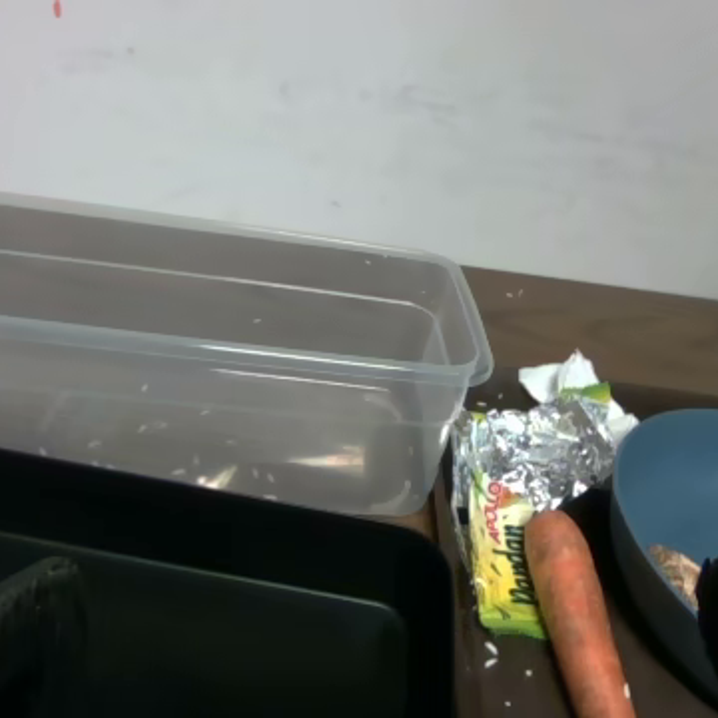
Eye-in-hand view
The distance from the camera to the carrot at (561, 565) is 0.29 metres.
In the photo, the carrot is found to the right of the gripper.
